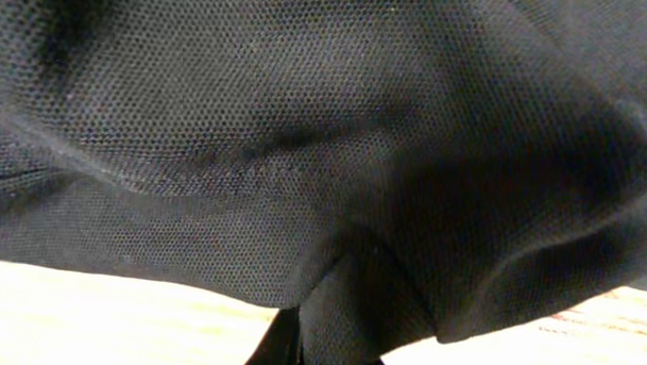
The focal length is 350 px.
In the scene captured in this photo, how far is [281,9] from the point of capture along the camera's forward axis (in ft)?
0.20

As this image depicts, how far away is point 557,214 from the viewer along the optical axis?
0.07m

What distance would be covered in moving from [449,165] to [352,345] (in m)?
0.04

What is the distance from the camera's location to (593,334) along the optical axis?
0.14 meters

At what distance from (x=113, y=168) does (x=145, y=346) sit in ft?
0.27

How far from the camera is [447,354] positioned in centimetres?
13.0

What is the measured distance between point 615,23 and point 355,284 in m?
0.09

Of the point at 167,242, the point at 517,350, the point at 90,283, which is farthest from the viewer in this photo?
the point at 517,350

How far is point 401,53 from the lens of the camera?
0.208 ft

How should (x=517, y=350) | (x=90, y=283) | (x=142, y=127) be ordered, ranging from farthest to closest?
1. (x=517, y=350)
2. (x=90, y=283)
3. (x=142, y=127)

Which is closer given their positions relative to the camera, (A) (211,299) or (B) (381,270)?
(B) (381,270)

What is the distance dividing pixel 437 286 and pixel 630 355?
12.9cm

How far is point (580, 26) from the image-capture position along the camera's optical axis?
3.09 inches

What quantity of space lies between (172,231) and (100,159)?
0.087 feet

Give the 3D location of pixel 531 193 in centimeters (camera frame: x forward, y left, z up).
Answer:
(7.3, -4.4, -0.2)

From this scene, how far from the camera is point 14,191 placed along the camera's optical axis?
83mm

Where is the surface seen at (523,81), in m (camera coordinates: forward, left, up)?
(0.065, -0.038, 0.019)

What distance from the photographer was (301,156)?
7.0 cm

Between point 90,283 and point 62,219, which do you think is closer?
point 62,219

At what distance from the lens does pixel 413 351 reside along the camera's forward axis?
0.418 ft

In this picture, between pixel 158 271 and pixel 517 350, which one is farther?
pixel 517 350

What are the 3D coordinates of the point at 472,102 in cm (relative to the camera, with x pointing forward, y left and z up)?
(6.7, -2.9, 1.6)
